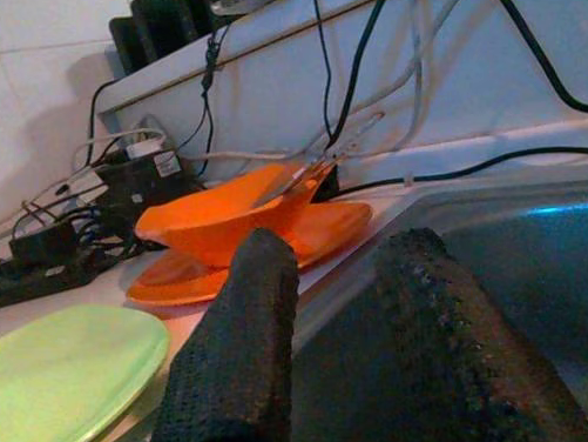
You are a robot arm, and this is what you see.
**Question:** Tell me if the surface at (x=568, y=132) is nearer to the camera than 70 cm. (Y/N)
**Answer:** Y.

**Question:** What depth does the camera see the surface at (x=507, y=134) at? I need it in centimetres.
**Answer:** 44.2

**Question:** Tell me the distance from the viewpoint to the surface at (x=454, y=113). I need it in centimetres.
**Answer:** 46.9

**Question:** hey which is further back, the surface at (x=8, y=87) or the surface at (x=227, y=94)
**Answer:** surface at (x=8, y=87)

**Question:** Is the surface at (x=155, y=98) at a shallower depth than the surface at (x=73, y=332)? (Y/N)
**Answer:** N.

